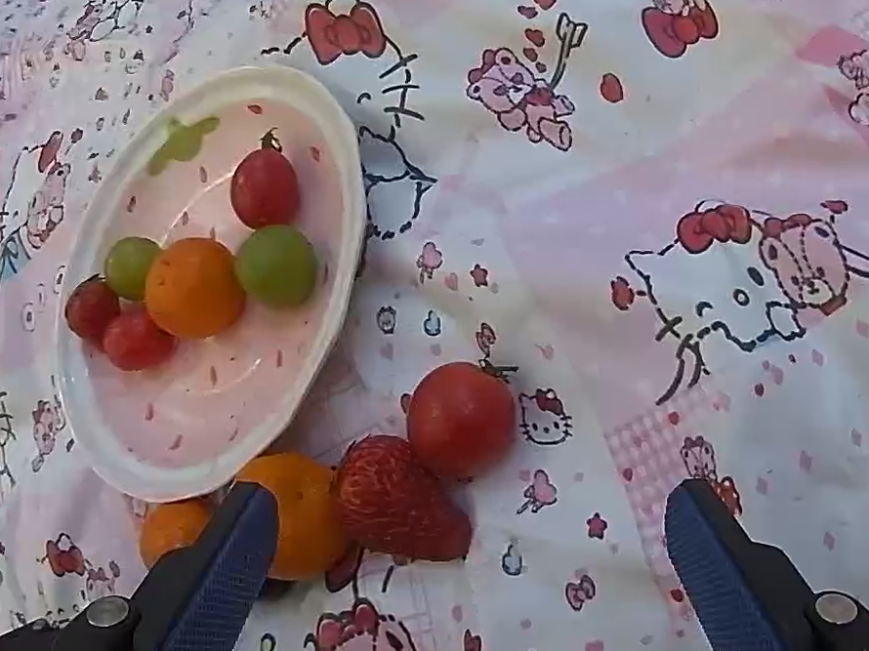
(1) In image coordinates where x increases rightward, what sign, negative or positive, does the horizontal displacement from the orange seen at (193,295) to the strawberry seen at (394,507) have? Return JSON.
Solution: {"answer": "positive"}
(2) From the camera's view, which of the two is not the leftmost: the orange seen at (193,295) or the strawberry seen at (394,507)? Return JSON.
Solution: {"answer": "the strawberry"}
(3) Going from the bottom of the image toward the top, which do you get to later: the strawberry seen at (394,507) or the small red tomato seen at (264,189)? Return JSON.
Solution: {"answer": "the small red tomato"}
